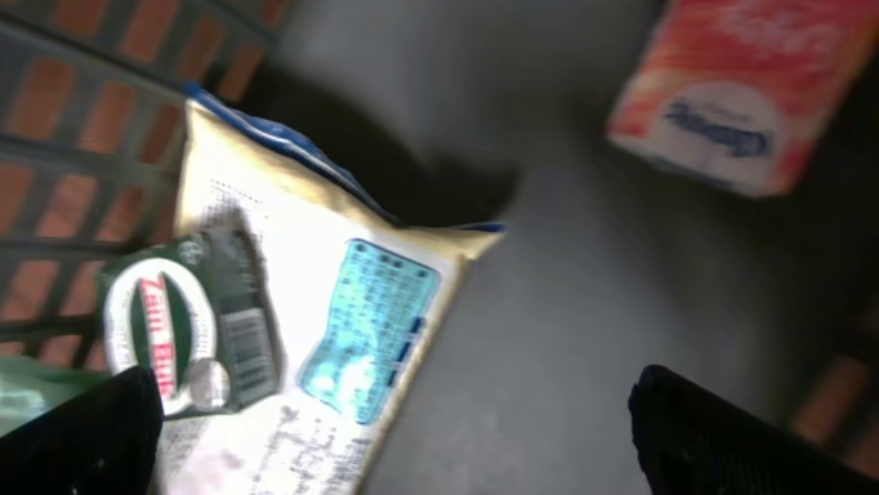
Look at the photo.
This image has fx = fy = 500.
For alignment with the printed barcode, would you move the gripper left or right?
Answer:
left
What's the horizontal offset of the green packet @ 188,317 from the tool tip in this view? Report lengths in millimeters.
Answer:
left by 70 mm
So how far away from us is the green packet @ 188,317 in this picture? Report lengths in millimeters.
Answer:
approximately 173 mm
